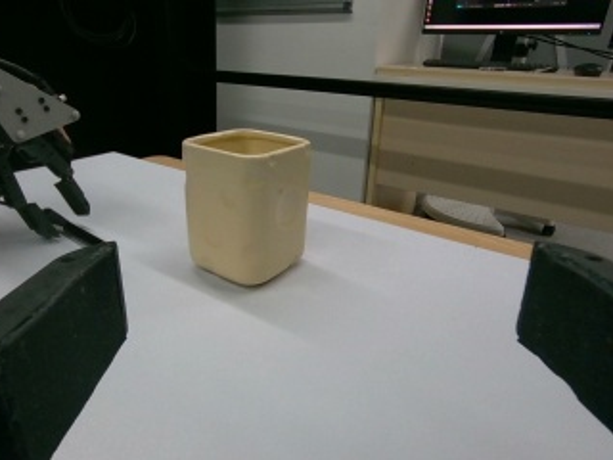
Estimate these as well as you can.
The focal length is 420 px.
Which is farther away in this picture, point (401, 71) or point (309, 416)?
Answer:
Point (401, 71)
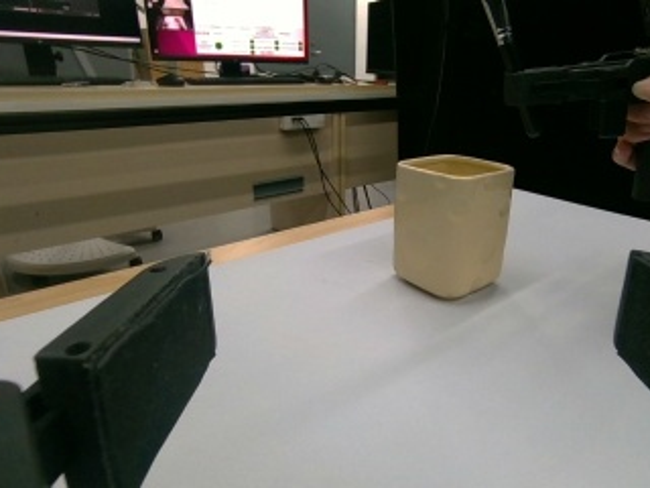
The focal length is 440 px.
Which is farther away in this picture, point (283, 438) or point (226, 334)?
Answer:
Point (226, 334)
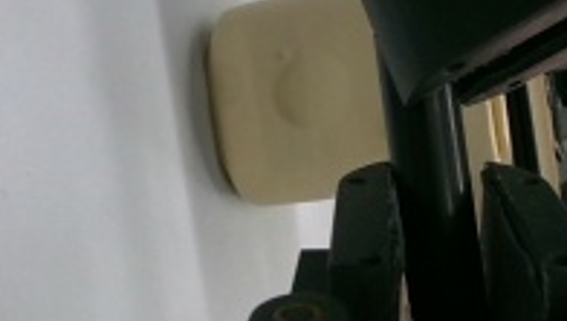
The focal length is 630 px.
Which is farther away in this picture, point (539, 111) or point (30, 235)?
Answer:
Point (539, 111)
